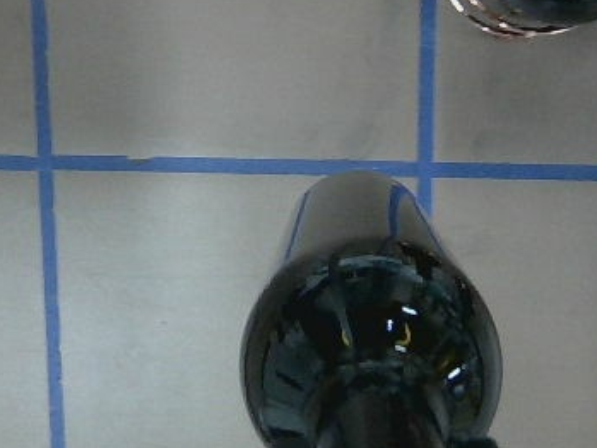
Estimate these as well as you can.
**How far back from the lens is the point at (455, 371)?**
194 millimeters.

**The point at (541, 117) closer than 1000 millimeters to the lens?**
Yes.

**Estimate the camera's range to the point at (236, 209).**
509 millimeters.

